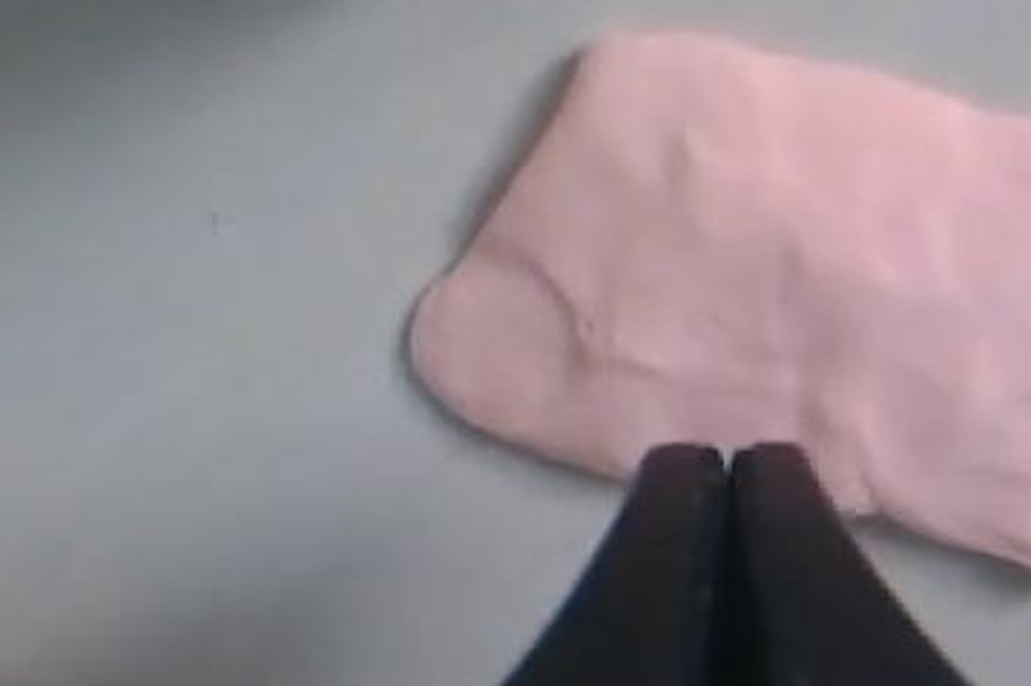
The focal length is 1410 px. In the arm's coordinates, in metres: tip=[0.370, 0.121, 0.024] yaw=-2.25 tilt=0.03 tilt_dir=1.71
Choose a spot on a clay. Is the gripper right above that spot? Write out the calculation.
Clay: at (862, 268)
Spot straight below the gripper: (730, 355)
Gap right in the picture ~ 0.014 m
Gap up in the picture ~ 0.011 m
Picture right, in the arm's axes = (cos(yaw), sin(yaw)) = (cos(-2.25), sin(-2.25)) = (-0.628, -0.778)
Picture up, in the arm's axes = (-sin(yaw), cos(yaw)) = (0.778, -0.628)
Move = gap right * picture right + gap up * picture up = 0.014 * (-0.628, -0.778) + 0.011 * (0.778, -0.628) = (0.000, -0.018) m
Target = tip + move = (0.370, 0.121) + (0.000, -0.018) = (0.370, 0.103) m
Distance to move = sqrt(0.000**2 + (-0.018)**2) = 0.018 m
Lined up (within 0.02 m)? 0.018 < 0.02, so yes
